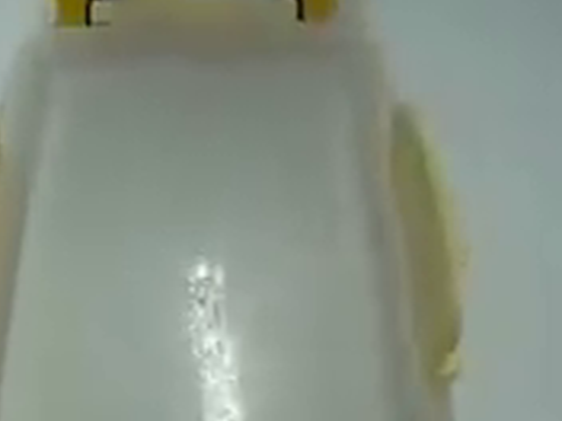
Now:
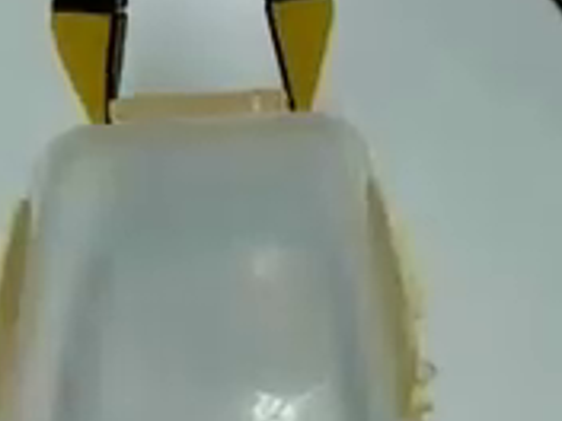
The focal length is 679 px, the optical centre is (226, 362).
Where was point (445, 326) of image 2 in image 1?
out of view
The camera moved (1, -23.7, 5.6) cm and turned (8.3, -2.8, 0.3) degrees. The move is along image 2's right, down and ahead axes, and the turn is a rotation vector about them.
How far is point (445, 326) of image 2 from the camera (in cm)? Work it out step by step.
Same point in image 1: out of view, so can't triangulate
Depth by eye ≈ 25.4 cm
